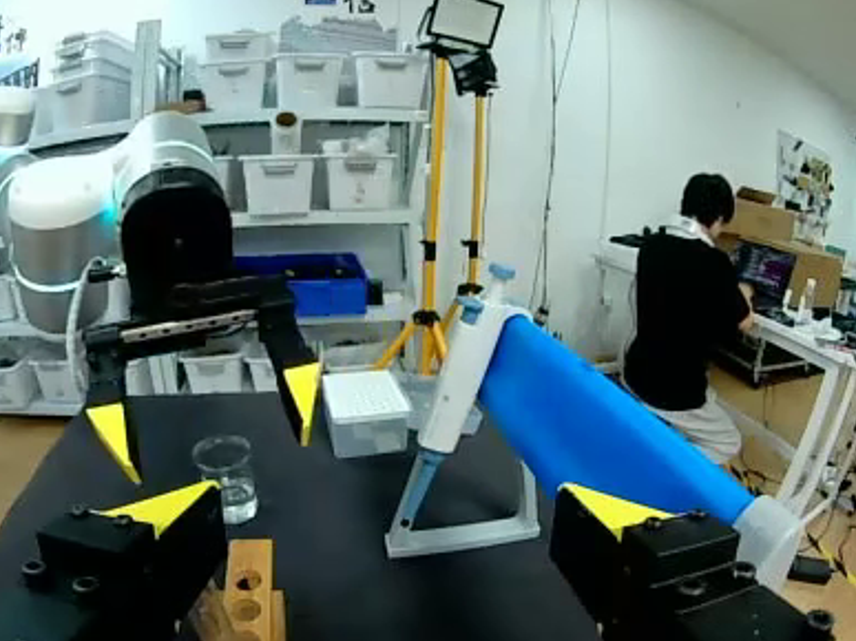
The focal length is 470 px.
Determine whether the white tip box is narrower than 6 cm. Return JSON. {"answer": false}
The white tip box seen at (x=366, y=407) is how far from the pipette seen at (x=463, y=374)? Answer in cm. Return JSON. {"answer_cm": 30.5}
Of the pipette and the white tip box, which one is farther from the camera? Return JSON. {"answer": "white tip box"}
